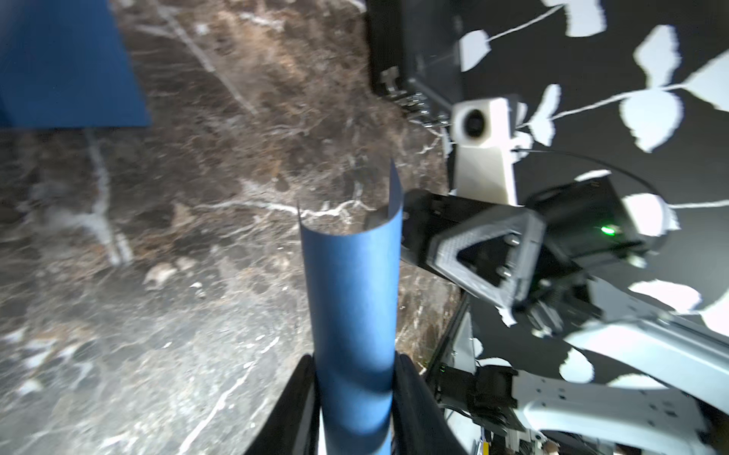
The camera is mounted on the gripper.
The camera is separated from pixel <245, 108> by 20.6 centimeters.
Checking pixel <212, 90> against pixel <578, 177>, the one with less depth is pixel <212, 90>.
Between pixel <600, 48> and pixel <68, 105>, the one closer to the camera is pixel <68, 105>.
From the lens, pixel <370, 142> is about 35.7 centimeters away.
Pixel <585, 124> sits 54.1 centimeters from the camera.
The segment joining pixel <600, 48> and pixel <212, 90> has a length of 70.6 centimeters.
